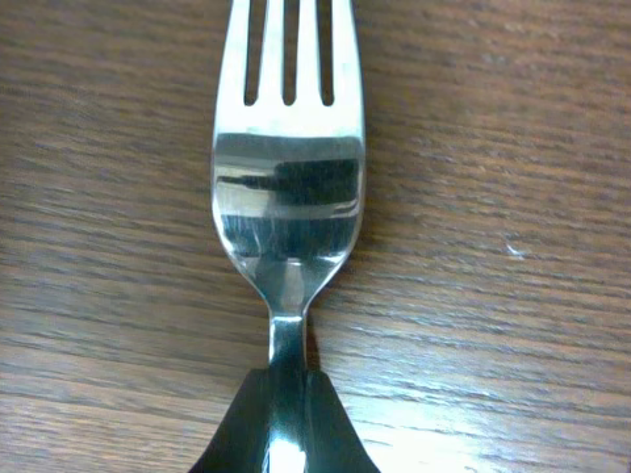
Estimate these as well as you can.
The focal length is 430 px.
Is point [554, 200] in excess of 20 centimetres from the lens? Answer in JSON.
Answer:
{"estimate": false}
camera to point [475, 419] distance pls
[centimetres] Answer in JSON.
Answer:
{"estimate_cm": 10.3}
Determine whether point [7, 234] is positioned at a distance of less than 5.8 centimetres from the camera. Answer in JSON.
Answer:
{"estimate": false}
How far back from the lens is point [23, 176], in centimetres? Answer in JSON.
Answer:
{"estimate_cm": 8.8}
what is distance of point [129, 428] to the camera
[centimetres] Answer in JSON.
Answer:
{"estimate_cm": 9.9}
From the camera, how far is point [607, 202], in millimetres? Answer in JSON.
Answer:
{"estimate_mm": 95}
